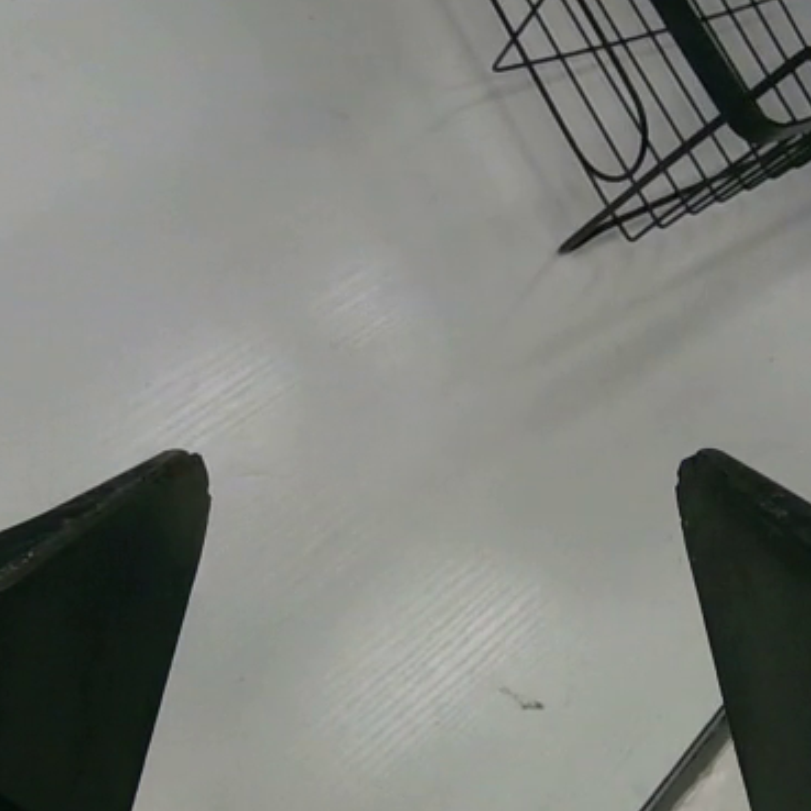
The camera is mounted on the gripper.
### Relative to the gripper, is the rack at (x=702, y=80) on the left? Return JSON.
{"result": false}

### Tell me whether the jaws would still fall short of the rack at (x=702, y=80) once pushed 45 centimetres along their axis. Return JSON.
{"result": false}

